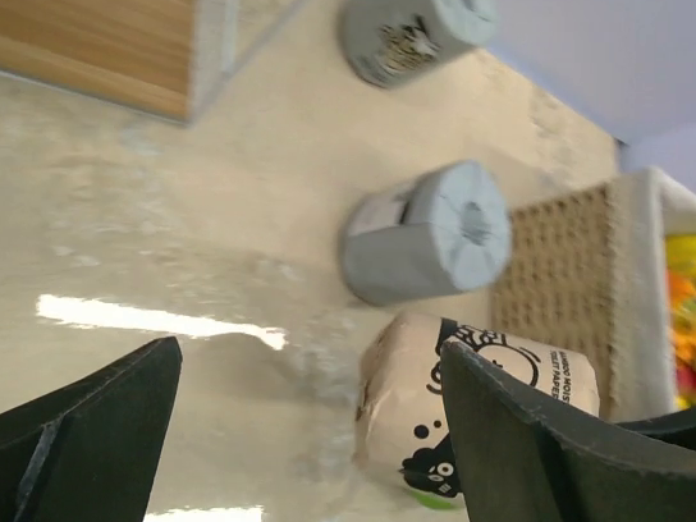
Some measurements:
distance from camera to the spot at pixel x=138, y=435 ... 11.5 centimetres
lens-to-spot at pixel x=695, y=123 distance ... 83.0 centimetres
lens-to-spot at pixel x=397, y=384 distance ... 25.4 centimetres
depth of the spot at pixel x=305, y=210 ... 44.7 centimetres
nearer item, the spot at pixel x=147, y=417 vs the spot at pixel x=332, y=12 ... the spot at pixel x=147, y=417
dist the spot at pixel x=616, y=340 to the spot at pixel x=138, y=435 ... 45.8 centimetres
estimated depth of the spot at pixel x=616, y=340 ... 46.2 centimetres
